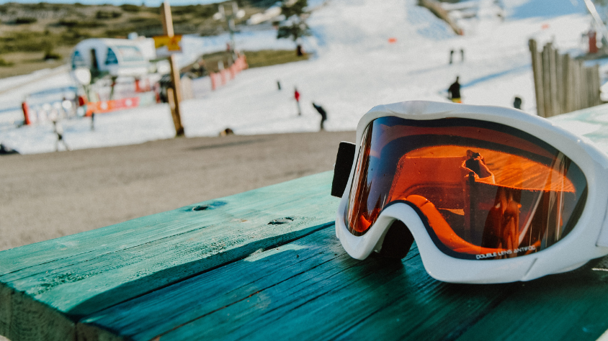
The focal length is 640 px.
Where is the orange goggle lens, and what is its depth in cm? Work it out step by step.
Location: (468, 186)
Endpoints: (358, 165), (580, 205)
Span in pixels = √((580 - 358)² + (205 - 165)²) = 226 px
Real span ≈ 14.1 cm
Distance from the camera = focal length × real span / span in pixels = 640 × 14.1 / 226 = 39.9 cm
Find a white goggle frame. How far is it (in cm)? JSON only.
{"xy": [590, 234], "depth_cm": 37.5}
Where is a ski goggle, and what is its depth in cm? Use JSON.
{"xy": [488, 195], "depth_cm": 39.3}
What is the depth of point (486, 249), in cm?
38.8
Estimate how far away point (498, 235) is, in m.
0.388
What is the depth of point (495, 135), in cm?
39.2
